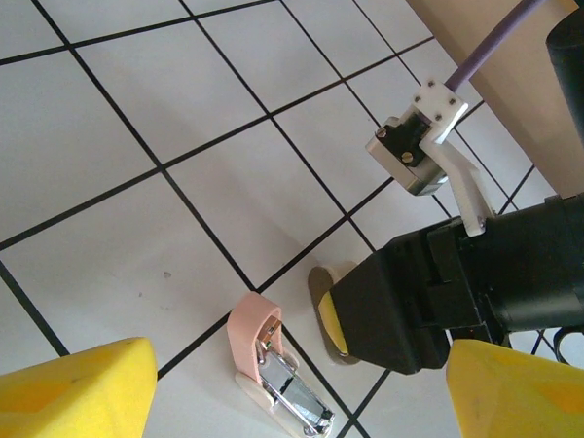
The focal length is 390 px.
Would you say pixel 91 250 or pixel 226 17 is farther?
pixel 226 17

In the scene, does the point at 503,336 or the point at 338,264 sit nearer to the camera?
the point at 503,336

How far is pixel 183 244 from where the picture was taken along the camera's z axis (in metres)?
0.235

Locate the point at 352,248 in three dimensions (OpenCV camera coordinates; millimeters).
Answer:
(46, 23, 292)

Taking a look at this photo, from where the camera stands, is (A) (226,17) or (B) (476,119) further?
(B) (476,119)

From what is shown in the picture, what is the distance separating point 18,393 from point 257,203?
0.674ft

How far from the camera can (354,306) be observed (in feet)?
0.652

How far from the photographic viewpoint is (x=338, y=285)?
20.6cm

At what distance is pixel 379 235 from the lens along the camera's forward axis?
30.9 cm

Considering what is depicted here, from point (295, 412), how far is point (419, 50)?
40.8cm

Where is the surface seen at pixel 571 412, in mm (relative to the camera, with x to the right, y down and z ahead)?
(45, 31, 60)

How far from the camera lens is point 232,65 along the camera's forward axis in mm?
306

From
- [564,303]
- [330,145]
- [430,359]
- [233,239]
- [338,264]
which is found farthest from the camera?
[330,145]

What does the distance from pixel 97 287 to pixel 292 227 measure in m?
0.129

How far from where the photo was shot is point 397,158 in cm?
20.1

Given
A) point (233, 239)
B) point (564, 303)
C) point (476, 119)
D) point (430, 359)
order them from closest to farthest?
point (564, 303)
point (430, 359)
point (233, 239)
point (476, 119)

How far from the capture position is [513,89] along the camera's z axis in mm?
493

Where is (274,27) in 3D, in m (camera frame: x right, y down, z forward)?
(-0.015, -0.172, 0.344)

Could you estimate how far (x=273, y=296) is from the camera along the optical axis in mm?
249

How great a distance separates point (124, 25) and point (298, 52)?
0.146 metres

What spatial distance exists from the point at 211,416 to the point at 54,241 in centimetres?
12.5

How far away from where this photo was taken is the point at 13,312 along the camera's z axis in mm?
185

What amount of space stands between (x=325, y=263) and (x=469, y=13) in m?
0.416
